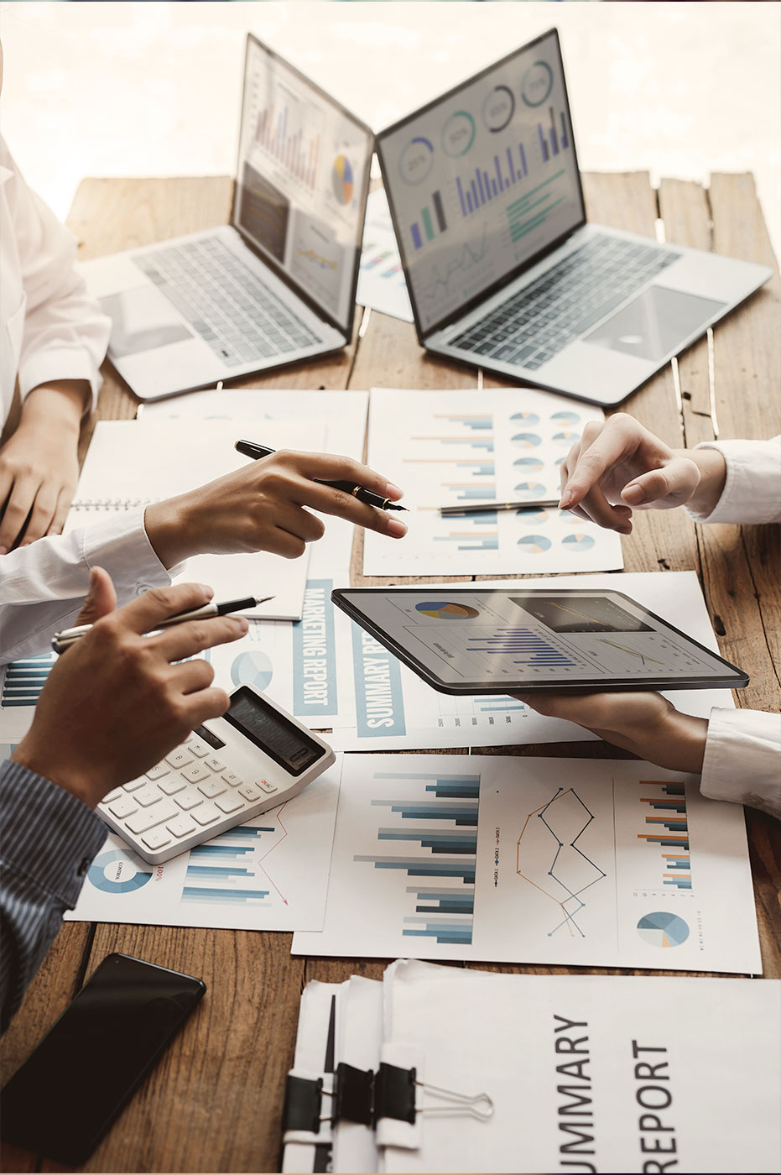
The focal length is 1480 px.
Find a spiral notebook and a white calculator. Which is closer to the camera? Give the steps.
Spiral notebook: at (182, 469), depth ≈ 117.7 cm
White calculator: at (216, 779), depth ≈ 92.2 cm
Depths: 92.2 < 117.7
Closer to the camera: white calculator
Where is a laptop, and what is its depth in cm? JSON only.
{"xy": [536, 243], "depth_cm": 137.5}
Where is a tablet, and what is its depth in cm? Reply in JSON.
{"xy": [532, 640], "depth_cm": 93.6}
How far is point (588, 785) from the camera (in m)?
0.93
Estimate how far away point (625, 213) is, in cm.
146.8
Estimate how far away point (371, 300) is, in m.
1.37
